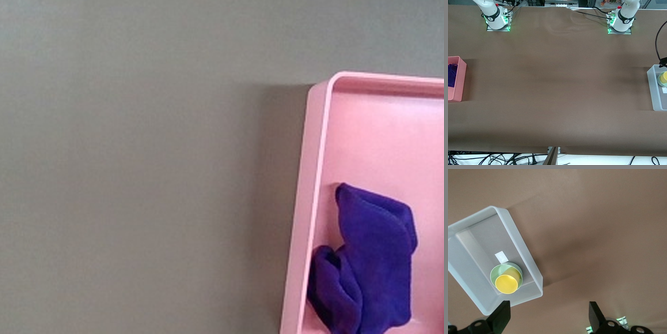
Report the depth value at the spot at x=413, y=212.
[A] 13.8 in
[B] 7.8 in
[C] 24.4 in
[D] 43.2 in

[C]

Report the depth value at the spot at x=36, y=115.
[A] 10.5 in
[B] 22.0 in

[B]

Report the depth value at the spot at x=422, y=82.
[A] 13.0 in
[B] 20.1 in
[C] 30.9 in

[B]

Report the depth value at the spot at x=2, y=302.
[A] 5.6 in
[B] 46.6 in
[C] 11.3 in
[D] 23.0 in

[D]

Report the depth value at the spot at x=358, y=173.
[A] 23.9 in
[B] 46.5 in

[A]

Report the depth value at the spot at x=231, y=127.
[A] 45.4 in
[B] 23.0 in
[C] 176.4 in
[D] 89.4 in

[B]

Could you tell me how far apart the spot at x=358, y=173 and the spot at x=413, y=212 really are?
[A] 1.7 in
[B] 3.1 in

[B]

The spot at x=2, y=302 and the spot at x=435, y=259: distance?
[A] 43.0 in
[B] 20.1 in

[B]

